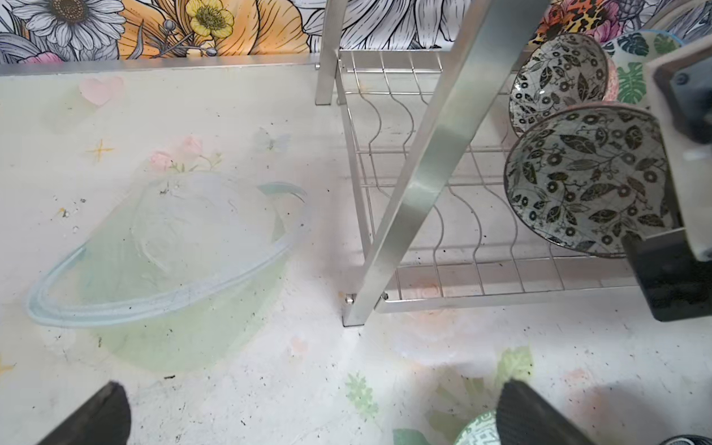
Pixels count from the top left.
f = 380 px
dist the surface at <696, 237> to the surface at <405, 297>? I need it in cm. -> 22.7cm.
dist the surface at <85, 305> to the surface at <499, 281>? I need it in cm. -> 40.1cm.
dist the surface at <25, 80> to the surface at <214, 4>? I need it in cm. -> 25.5cm.
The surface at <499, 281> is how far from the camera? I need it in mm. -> 414mm.
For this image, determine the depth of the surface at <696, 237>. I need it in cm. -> 20.2cm.
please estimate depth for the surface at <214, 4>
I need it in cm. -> 45.7cm.
